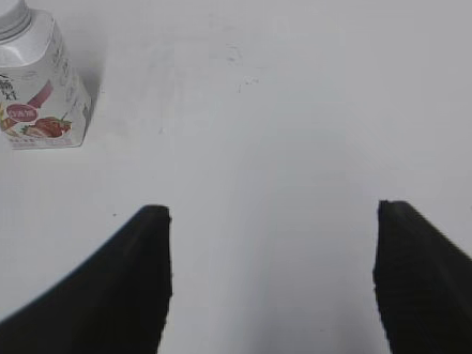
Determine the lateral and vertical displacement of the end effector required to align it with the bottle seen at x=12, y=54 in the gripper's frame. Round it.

17 cm left and 2 cm down

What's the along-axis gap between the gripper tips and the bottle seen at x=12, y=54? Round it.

Around 24 cm

